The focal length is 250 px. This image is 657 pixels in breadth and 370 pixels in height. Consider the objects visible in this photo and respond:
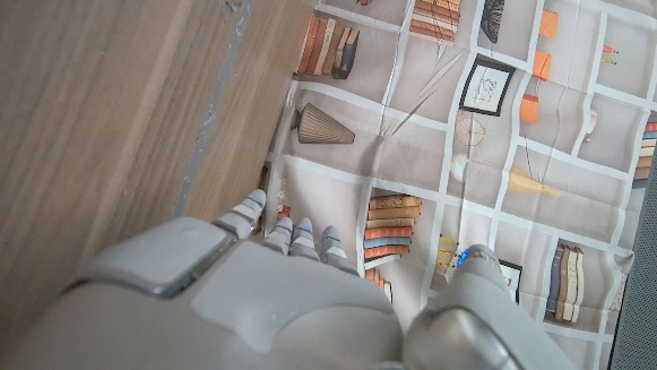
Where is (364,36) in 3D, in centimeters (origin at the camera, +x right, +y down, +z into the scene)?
(7.8, -29.2, 55.2)

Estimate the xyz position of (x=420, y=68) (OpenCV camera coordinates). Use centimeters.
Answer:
(19.8, -23.1, 54.9)

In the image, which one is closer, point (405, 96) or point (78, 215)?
point (78, 215)

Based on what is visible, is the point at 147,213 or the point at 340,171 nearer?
the point at 147,213

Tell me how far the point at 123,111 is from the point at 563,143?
2.521 ft

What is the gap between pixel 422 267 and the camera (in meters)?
0.52

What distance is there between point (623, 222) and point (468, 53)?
513 mm

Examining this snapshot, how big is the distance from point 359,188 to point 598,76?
0.61 meters

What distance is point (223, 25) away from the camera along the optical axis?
0.748 ft

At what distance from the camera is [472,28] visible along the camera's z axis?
56.7 centimetres

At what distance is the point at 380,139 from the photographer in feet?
1.78

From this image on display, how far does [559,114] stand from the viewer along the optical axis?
1.856 ft

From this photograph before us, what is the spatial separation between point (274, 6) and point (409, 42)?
0.34 metres

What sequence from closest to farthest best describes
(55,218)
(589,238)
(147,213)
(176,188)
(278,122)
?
(55,218) → (147,213) → (176,188) → (278,122) → (589,238)

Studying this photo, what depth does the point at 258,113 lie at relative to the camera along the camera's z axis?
38.6 cm

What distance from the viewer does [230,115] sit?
0.29 meters

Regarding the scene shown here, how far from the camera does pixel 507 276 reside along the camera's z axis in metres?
0.54

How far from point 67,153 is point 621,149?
92.5 cm

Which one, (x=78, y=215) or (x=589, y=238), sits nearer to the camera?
(x=78, y=215)

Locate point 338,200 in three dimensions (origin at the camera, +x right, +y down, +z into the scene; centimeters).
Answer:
(2.2, 3.1, 52.2)

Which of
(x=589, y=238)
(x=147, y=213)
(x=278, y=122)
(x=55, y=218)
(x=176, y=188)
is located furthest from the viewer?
(x=589, y=238)

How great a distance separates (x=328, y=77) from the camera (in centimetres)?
52.8

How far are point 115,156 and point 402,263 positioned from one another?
499 mm
